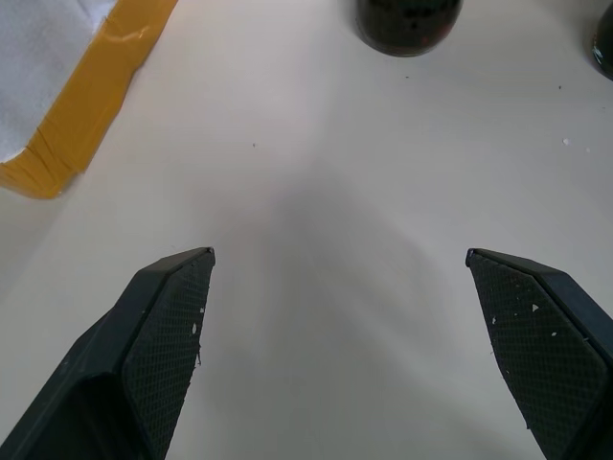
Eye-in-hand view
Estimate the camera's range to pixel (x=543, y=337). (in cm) It's 7 centimeters away.
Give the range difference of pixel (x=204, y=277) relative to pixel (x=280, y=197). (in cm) Close to -7 centimeters.
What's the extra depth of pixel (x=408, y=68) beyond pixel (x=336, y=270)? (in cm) I'd say 4 centimeters.
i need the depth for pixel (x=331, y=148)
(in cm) Estimated at 17 centimeters.
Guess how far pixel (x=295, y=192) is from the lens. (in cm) 16 centimeters, roughly.
